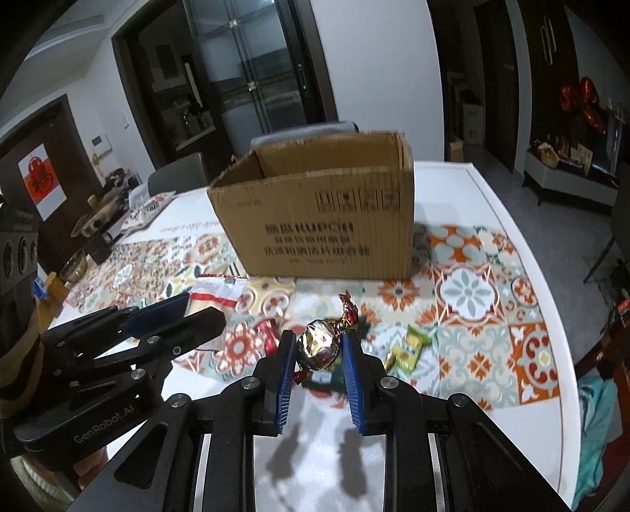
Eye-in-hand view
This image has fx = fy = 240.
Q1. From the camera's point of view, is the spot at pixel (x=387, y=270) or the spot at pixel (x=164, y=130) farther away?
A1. spot at pixel (x=164, y=130)

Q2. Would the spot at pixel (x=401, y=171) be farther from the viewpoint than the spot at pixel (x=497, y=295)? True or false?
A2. False.

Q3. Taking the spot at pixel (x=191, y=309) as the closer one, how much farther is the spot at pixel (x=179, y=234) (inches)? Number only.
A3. 15.8

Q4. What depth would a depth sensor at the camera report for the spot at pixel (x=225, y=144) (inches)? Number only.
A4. 59.1

